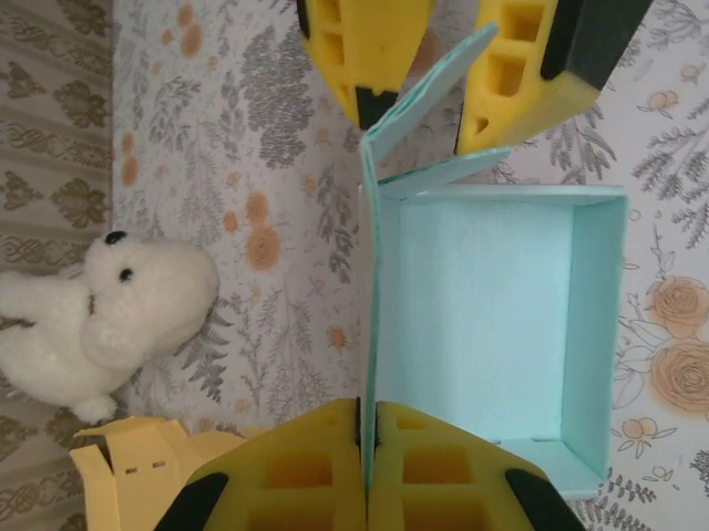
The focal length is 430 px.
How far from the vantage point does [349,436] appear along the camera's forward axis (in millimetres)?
74

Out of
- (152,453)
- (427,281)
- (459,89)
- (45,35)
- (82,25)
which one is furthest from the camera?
(82,25)

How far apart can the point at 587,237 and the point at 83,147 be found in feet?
2.076

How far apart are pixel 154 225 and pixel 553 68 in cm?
50.8

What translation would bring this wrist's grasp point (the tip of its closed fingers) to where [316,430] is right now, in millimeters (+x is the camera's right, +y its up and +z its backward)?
(-9, 5, 17)

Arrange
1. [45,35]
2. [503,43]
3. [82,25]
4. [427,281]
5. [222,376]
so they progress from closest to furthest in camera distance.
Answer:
[503,43], [427,281], [222,376], [45,35], [82,25]

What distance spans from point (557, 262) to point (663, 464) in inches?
5.17

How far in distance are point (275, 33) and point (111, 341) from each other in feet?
1.092

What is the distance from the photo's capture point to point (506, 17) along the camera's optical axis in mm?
105

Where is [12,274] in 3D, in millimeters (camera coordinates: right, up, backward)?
(-356, -9, -440)

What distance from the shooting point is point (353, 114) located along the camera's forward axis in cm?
15.3

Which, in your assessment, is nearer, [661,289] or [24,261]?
[661,289]

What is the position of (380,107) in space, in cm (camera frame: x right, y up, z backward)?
(0.8, 5.8, -15.7)

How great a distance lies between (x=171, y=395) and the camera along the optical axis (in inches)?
18.72

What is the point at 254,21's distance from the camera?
1.476ft

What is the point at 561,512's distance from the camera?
53mm

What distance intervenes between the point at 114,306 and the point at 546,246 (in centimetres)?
35.2

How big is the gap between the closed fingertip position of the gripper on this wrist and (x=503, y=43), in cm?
9.8

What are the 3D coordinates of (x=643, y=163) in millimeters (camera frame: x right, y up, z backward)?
(170, 62, -255)

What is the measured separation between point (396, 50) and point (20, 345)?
0.462 m

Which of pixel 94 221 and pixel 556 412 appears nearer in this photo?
pixel 556 412

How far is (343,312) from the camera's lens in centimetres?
36.2

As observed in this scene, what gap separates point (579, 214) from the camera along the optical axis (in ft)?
0.724

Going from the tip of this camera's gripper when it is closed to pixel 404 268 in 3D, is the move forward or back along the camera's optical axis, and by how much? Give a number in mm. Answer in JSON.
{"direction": "forward", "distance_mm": 128}

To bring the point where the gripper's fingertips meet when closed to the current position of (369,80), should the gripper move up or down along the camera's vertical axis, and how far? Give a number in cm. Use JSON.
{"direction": "up", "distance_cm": 9.8}

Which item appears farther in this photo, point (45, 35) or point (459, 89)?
point (45, 35)

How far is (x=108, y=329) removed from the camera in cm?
37.5
